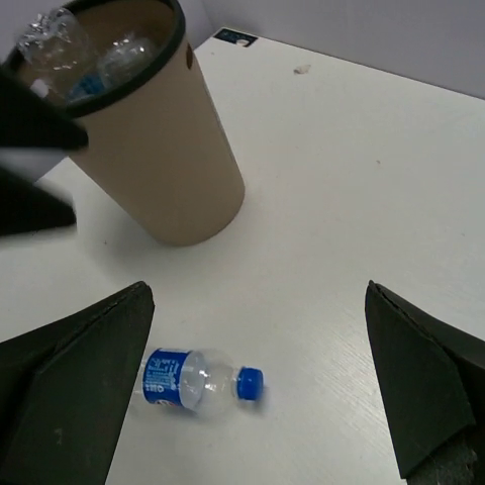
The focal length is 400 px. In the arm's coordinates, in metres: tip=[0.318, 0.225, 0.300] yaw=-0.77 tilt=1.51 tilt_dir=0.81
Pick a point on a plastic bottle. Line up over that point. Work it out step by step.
Plastic bottle: at (199, 381)
Spot straight below the gripper: (340, 436)
Gap right in the image ≈ -0.131 m
Gap up in the image ≈ 0.049 m
Image right, in the arm's axes = (cos(yaw), sin(yaw)) = (cos(-0.77), sin(-0.77)) = (0.718, -0.696)
Image up, in the arm's axes = (-sin(yaw), cos(yaw)) = (0.696, 0.718)
Move = gap right * image right + gap up * image up = -0.131 * (0.718, -0.696) + 0.049 * (0.696, 0.718) = (-0.060, 0.126) m
New position = tip + move = (0.318, 0.225) + (-0.060, 0.126) = (0.258, 0.351) m
Length of the move = sqrt((-0.060)^2 + 0.126^2) = 0.140 m
Lined up before moving (within 0.02 m)? 0.140 >= 0.02, so no
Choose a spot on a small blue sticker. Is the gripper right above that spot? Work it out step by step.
Small blue sticker: at (161, 379)
Spot straight below the gripper: (340, 436)
Gap right in the image ≈ -0.162 m
Gap up in the image ≈ 0.046 m
Image right, in the arm's axes = (cos(yaw), sin(yaw)) = (cos(-0.77), sin(-0.77)) = (0.718, -0.696)
Image up, in the arm's axes = (-sin(yaw), cos(yaw)) = (0.696, 0.718)
Move = gap right * image right + gap up * image up = -0.162 * (0.718, -0.696) + 0.046 * (0.696, 0.718) = (-0.084, 0.146) m
New position = tip + move = (0.318, 0.225) + (-0.084, 0.146) = (0.234, 0.371) m
Length of the move = sqrt((-0.084)^2 + 0.146^2) = 0.168 m
Lined up (within 0.02 m)? 0.168 >= 0.02, so no
